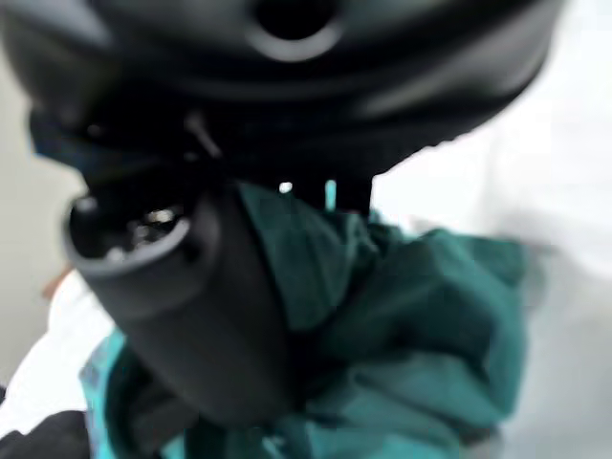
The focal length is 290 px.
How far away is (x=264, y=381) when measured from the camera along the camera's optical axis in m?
0.074

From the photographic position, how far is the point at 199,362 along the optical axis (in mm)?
65

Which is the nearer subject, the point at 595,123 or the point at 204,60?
the point at 204,60

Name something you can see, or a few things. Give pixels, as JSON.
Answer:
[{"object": "teal cloth", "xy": [422, 324]}]

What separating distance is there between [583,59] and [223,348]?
186 mm

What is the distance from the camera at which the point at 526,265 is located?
0.112 m

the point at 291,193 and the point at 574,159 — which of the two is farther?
the point at 574,159

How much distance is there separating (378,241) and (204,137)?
6.3 centimetres

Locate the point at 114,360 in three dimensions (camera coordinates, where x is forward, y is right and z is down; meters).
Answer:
(0.075, -0.050, 0.032)

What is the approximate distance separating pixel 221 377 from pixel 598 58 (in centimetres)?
19.2

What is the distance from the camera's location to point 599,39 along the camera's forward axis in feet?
0.407

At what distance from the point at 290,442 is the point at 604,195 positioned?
0.466 ft

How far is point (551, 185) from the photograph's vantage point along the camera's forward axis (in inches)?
4.62

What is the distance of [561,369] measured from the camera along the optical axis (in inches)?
3.83

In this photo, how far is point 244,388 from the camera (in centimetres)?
7.3

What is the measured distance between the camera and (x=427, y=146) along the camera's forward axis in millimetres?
66

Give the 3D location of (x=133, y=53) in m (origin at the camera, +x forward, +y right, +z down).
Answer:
(0.041, -0.025, -0.027)

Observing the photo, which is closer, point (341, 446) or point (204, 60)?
point (204, 60)
